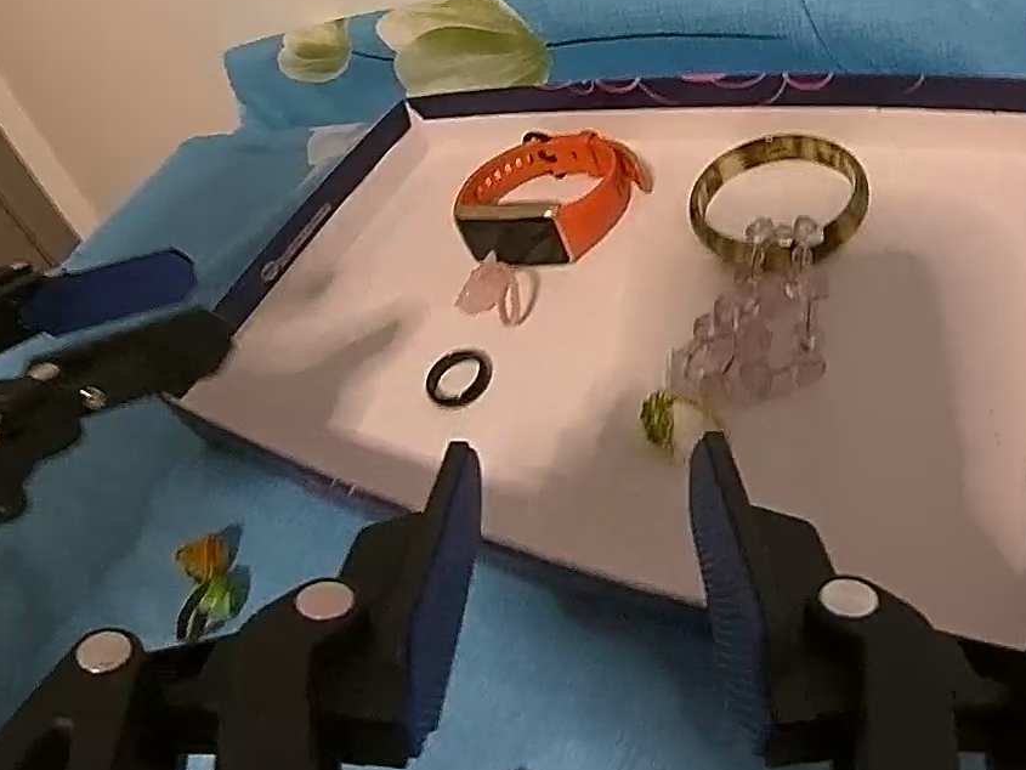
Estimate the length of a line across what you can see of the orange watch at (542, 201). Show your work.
Physical span ~ 6.8 cm
Edges: (475, 256), (618, 142)
Span in the image = sqrt((618 - 475)**2 + (256 - 142)**2) = 183 px
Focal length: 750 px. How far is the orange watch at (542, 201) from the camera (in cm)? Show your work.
Distance from the camera = focal length * physical span / span in the image = 750 * 6.8 / 183 = 27.9 cm
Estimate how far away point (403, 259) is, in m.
0.301
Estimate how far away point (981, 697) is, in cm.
6.3
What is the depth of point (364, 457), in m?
0.230
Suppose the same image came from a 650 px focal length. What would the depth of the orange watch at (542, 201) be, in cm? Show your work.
Distance from the camera = focal length * physical span / span in the image = 650 * 6.8 / 183 = 24.2 cm
